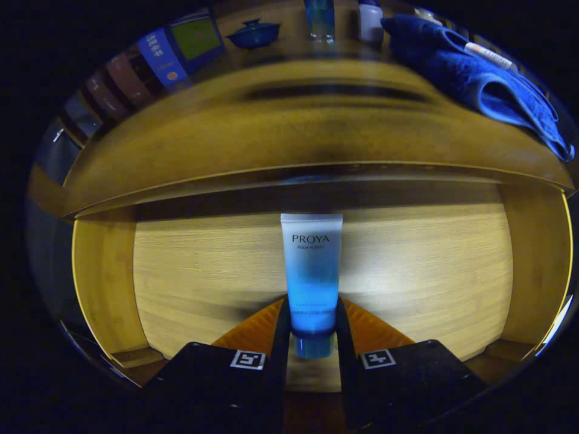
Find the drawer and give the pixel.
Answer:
(105, 271)

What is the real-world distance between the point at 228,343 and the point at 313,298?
0.060 m

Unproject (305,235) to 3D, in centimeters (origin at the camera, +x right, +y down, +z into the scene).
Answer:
(0.8, 1.1, 10.3)

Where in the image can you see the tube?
(311, 271)

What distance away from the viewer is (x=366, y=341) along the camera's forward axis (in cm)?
7.2

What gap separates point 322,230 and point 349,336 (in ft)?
0.220

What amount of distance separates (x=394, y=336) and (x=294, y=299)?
64 mm

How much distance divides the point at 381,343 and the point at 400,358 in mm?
20

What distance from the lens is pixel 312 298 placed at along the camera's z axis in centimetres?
10.9

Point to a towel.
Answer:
(479, 84)

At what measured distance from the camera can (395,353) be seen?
0.175 feet

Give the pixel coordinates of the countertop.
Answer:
(286,132)

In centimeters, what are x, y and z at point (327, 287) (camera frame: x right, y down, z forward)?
(2.2, 4.7, 10.7)

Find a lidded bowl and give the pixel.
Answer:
(254, 33)

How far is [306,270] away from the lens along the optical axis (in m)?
0.107

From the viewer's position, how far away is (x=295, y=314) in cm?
11.3

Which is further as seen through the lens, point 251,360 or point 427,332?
point 427,332

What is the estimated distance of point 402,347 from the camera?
0.185 ft

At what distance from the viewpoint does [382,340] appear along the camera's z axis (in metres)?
0.070

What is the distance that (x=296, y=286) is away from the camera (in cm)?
11.0

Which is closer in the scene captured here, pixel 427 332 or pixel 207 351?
pixel 207 351
